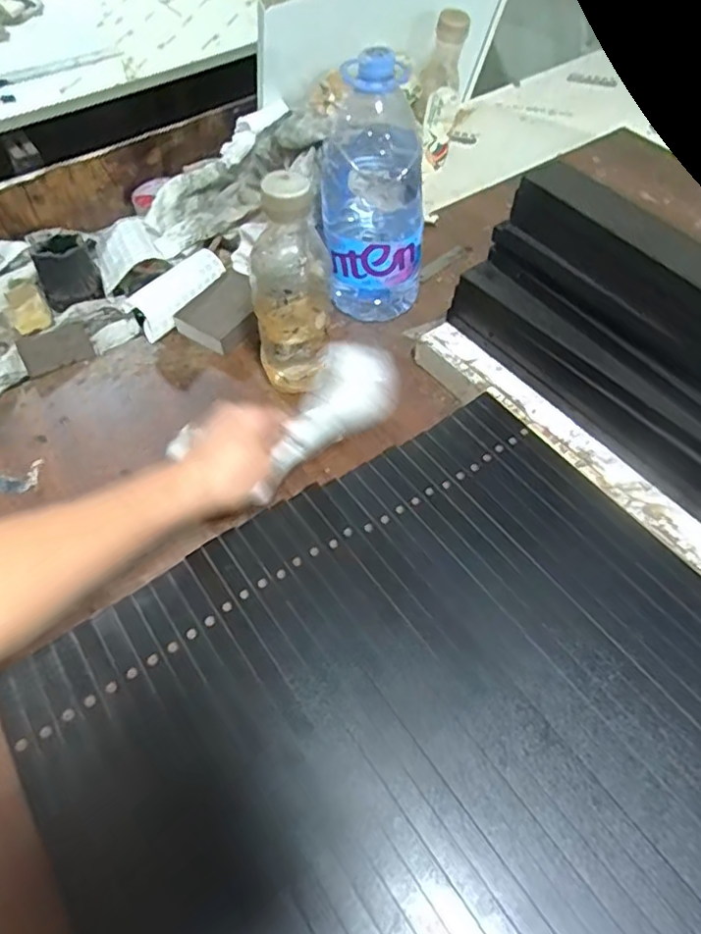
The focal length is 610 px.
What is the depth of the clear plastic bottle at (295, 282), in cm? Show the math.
Edge pixels: (285, 170), (295, 394)
Real size ≈ 20.2 cm
Size in the image = sqrt((295 - 285)^2 + (394 - 170)^2) = 224 px
Distance from the camera = focal length * real size / size in the image = 610 * 20.2 / 224 = 55.0 cm
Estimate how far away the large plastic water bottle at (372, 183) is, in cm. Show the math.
Edge pixels: (367, 47), (374, 322)
Real size ≈ 27.5 cm
Size in the image = sqrt((374 - 367)^2 + (322 - 47)^2) = 275 px
Distance from the camera = focal length * real size / size in the image = 610 * 27.5 / 275 = 61.0 cm
